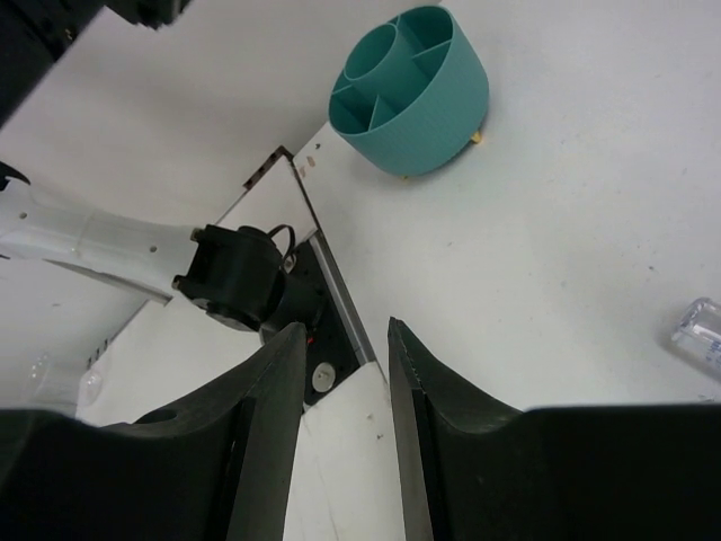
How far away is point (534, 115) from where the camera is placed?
15.91 inches

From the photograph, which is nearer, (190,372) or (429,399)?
(429,399)

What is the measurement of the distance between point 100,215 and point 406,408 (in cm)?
40.5

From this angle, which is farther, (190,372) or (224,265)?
(190,372)

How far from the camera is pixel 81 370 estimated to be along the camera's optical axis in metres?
0.82

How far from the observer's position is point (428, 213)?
44.1 centimetres

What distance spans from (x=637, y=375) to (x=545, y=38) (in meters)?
0.34

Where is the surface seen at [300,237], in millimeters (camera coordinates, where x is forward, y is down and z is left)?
(565, -46, 79)

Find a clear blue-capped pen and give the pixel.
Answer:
(701, 329)

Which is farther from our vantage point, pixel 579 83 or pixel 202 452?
pixel 579 83

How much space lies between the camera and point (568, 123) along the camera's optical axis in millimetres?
377

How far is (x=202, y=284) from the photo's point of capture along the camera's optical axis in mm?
377

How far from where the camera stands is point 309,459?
414 mm

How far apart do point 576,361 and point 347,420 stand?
203 millimetres

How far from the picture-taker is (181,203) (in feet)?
2.32

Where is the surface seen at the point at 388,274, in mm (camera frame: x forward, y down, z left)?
(444, 1, -25)

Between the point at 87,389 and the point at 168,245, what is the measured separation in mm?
561

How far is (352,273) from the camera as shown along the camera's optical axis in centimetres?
48.0
